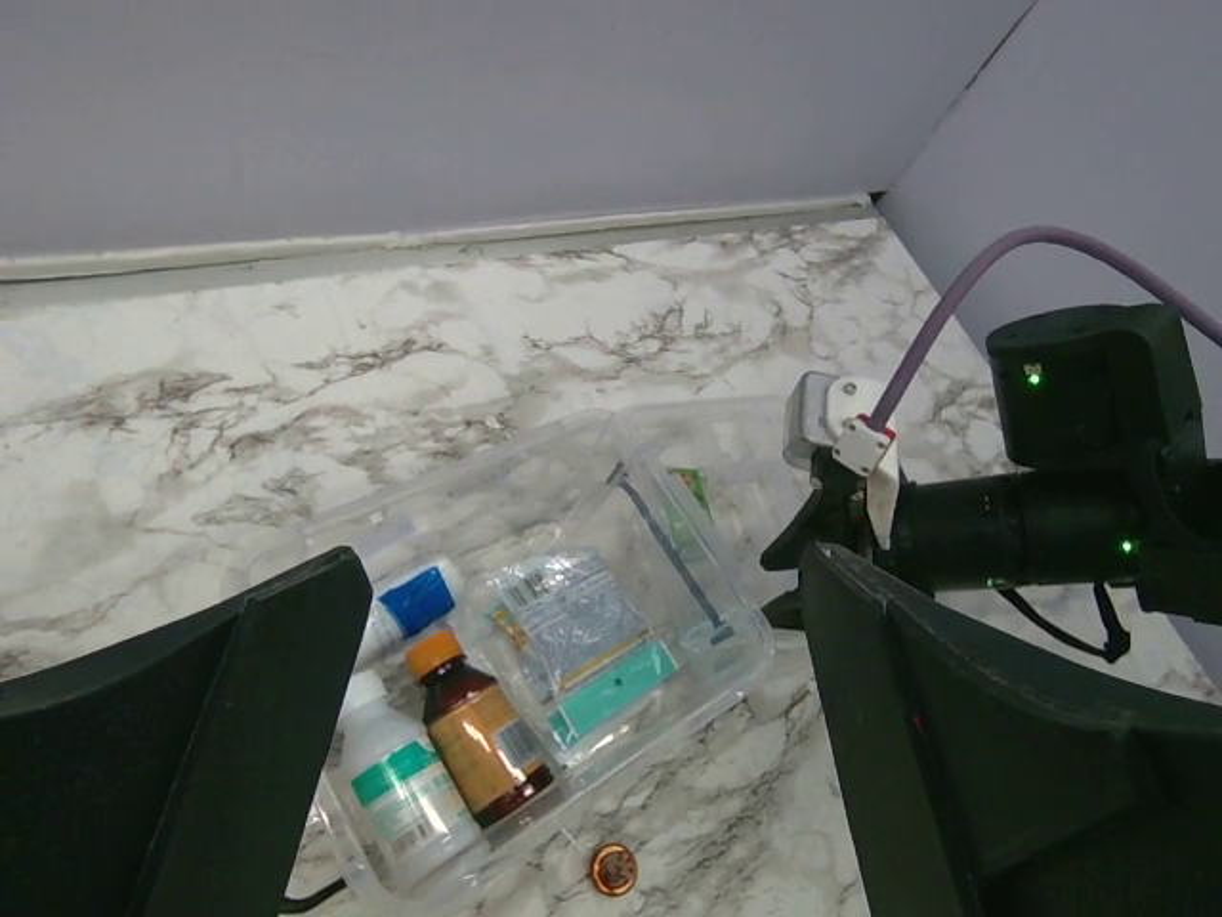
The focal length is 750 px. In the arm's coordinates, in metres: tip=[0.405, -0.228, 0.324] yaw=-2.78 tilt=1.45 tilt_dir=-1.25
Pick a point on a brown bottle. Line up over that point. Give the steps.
Brown bottle: at (489, 753)
Where the gripper would land: (428, 784)
Offset right in the image ≈ 0.029 m
Offset up in the image ≈ 0.017 m
Image right, in the arm's axes = (cos(yaw), sin(yaw)) = (cos(-2.78), sin(-2.78)) = (-0.935, -0.354)
Image up, in the arm's axes = (-sin(yaw), cos(yaw)) = (0.354, -0.935)
Move = offset right * image right + offset up * image up = 0.029 * (-0.935, -0.354) + 0.017 * (0.354, -0.935) = (-0.021, -0.026) m
Goal = tip + move = (0.405, -0.228) + (-0.021, -0.026) = (0.384, -0.254) m
Length of the move = sqrt((-0.021)^2 + (-0.026)^2) = 0.033 m
Lined up already (within 0.02 m)? 0.033 >= 0.02, so no
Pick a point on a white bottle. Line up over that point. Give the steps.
White bottle: at (422, 822)
Where the gripper would land: (428, 784)
Offset right in the image ≈ 0.000 m
Offset up in the image ≈ -0.016 m
Image right, in the arm's axes = (cos(yaw), sin(yaw)) = (cos(-2.78), sin(-2.78)) = (-0.935, -0.354)
Image up, in the arm's axes = (-sin(yaw), cos(yaw)) = (0.354, -0.935)
Move = offset right * image right + offset up * image up = 0.000 * (-0.935, -0.354) + (-0.016) * (0.354, -0.935) = (-0.006, 0.015) m
Goal = tip + move = (0.405, -0.228) + (-0.006, 0.015) = (0.399, -0.213) m
Length of the move = sqrt((-0.006)^2 + 0.015^2) = 0.016 m
Lined up already (within 0.02 m)? 0.016 < 0.02, so yes
